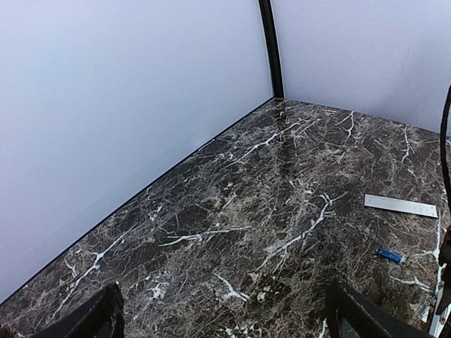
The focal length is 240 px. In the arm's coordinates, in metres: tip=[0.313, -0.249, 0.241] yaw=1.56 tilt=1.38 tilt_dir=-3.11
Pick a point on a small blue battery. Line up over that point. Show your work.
Small blue battery: pixel (388, 255)
Where the gripper would land: below the image
Gap right in the image ≈ 0.209 m
Gap up in the image ≈ 0.116 m
Image right, in the arm's axes = (cos(yaw), sin(yaw)) = (cos(1.56), sin(1.56)) = (0.011, 1.000)
Image up, in the arm's axes = (-sin(yaw), cos(yaw)) = (-1.000, 0.011)
Move = gap right * image right + gap up * image up = 0.209 * (0.011, 1.000) + 0.116 * (-1.000, 0.011) = (-0.114, 0.210) m
Goal = tip + move = (0.313, -0.249) + (-0.114, 0.210) = (0.199, -0.039) m
Length of the move = sqrt((-0.114)^2 + 0.210^2) = 0.239 m
Already lined up (within 0.02 m)? 0.239 >= 0.02, so no
